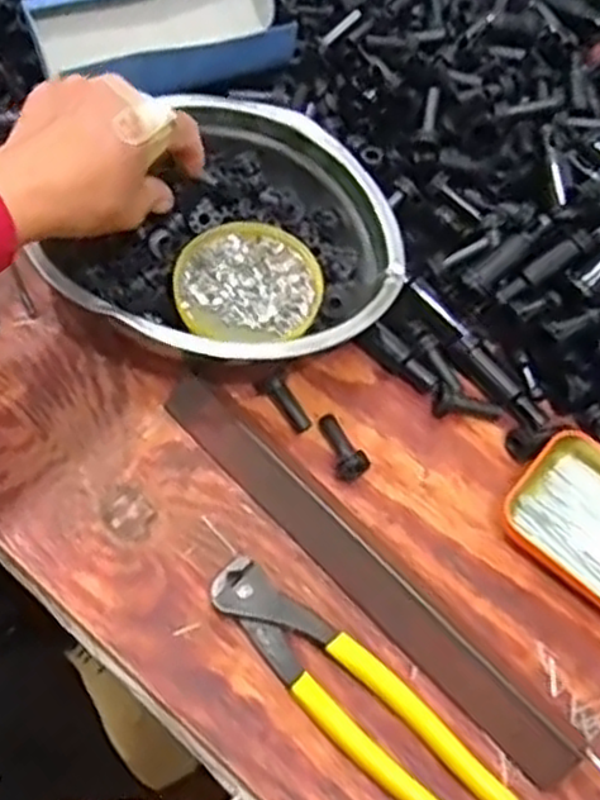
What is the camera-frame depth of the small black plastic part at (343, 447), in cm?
48.3
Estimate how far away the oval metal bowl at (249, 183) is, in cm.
51.7
